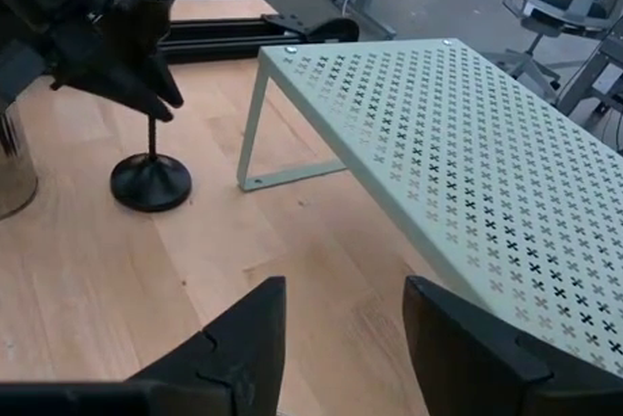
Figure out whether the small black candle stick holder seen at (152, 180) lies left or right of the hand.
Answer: left
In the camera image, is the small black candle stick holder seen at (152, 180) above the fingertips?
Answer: Yes.
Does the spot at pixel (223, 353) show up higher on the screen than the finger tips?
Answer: No.
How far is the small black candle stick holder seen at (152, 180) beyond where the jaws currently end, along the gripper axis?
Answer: 25.9 centimetres ahead.
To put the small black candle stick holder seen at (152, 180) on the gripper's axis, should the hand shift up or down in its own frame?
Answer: Move down.
